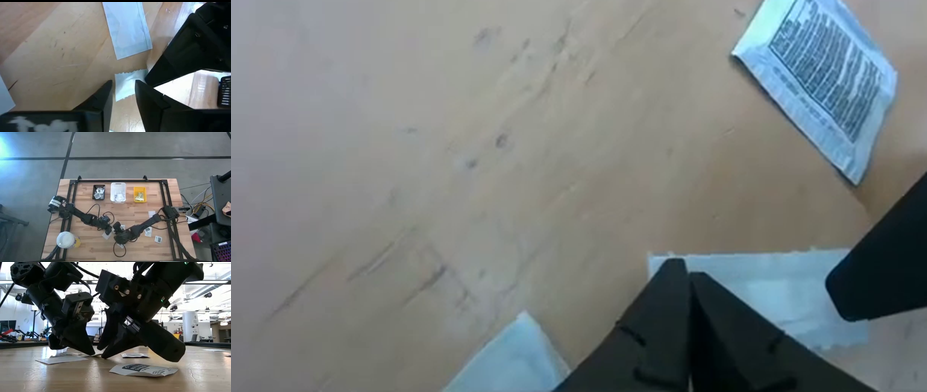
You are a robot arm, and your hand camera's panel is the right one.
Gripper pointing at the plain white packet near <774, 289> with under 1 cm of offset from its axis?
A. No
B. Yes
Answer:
A. No
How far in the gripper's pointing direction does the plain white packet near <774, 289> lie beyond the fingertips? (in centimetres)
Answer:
1.5 cm
